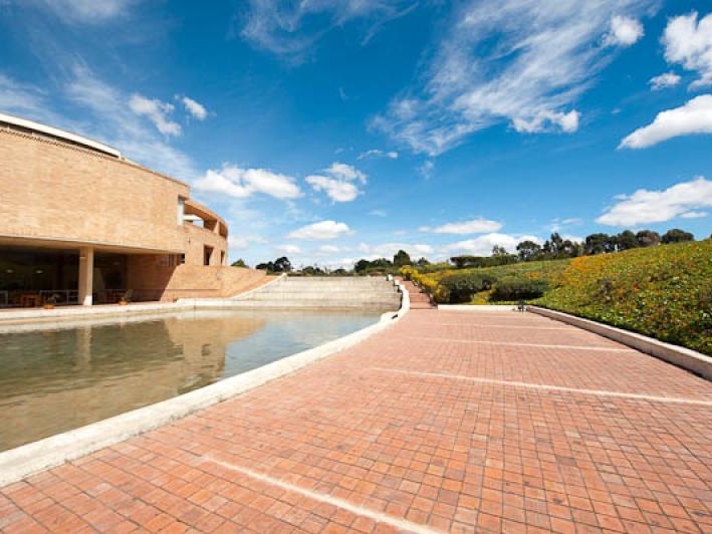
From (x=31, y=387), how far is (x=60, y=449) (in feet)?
14.3

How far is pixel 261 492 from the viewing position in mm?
2692

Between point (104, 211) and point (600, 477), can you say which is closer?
point (600, 477)

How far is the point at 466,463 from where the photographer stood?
3.06 meters

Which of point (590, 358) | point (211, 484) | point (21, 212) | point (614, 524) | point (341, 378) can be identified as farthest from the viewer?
point (21, 212)

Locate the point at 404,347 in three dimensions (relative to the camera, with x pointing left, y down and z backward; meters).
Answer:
(-1.23, 2.05, -8.25)

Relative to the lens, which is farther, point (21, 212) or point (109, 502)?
point (21, 212)

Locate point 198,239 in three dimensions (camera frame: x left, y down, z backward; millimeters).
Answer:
(13417, -2328, -28255)

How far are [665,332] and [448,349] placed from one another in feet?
16.5

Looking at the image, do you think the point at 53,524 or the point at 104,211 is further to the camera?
the point at 104,211

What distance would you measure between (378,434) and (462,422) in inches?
42.7

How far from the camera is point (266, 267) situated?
59996 mm

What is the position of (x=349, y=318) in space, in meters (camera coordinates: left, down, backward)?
(0.29, 2.75, -17.30)

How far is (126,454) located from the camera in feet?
10.7

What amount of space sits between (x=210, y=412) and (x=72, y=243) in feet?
67.8

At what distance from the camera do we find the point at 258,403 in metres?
4.61

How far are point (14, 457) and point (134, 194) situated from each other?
22.0 metres

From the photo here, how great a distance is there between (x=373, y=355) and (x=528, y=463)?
451cm

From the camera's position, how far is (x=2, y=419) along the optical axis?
4.78 metres

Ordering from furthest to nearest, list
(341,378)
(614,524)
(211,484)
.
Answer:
(341,378), (211,484), (614,524)

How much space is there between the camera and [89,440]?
131 inches

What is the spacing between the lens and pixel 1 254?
77.8 ft

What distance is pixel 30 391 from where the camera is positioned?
592cm
